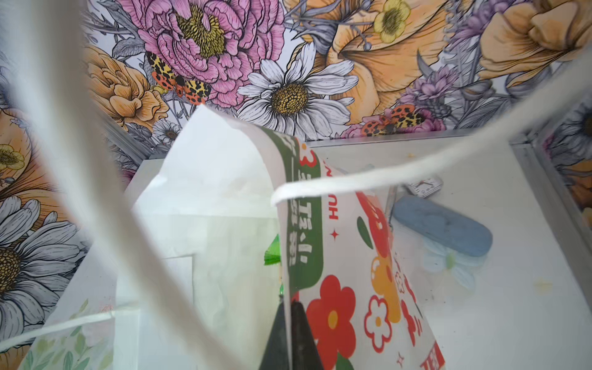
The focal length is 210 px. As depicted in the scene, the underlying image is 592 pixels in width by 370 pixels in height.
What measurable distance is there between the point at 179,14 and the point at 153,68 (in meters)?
0.165

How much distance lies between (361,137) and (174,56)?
20.40 inches

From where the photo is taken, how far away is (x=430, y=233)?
15.29 inches

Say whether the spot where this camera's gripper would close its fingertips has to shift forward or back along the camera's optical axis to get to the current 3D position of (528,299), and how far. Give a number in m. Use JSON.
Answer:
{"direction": "forward", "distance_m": 0.236}

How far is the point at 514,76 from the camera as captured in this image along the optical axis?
1.385 ft

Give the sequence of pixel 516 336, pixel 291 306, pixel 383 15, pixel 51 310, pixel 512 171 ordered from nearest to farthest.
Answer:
pixel 291 306 → pixel 516 336 → pixel 383 15 → pixel 512 171 → pixel 51 310

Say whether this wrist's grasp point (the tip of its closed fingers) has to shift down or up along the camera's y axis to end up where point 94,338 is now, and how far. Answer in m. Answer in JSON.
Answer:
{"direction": "down", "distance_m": 0.258}

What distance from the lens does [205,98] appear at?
22.61 inches

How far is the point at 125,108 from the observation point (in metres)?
0.649

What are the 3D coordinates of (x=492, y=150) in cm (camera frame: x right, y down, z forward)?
(45.8, -9.8, 46.8)

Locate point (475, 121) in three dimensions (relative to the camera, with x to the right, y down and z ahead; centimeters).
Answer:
(46.3, -17.5, 51.6)

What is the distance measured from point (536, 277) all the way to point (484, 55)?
0.384 metres

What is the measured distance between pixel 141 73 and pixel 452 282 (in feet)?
2.709

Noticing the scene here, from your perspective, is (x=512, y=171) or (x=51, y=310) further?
(x=51, y=310)

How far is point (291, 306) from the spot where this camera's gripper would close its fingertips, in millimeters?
16

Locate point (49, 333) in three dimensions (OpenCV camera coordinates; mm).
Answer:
(-603, 320, 516)

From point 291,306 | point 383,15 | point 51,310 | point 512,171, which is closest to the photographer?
point 291,306

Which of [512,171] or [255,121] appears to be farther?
[255,121]

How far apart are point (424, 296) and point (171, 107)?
2.501 feet

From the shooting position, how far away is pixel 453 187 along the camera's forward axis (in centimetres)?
44.6

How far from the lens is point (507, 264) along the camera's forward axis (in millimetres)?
358

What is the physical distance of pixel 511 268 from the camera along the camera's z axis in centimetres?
35.5

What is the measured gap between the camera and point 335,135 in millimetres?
617

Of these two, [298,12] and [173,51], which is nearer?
[298,12]

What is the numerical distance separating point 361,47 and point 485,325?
50.8 centimetres

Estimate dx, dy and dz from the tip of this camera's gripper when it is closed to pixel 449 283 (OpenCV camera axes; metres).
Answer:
(0.282, 0.094, 0.271)

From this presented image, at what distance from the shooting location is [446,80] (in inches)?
17.61
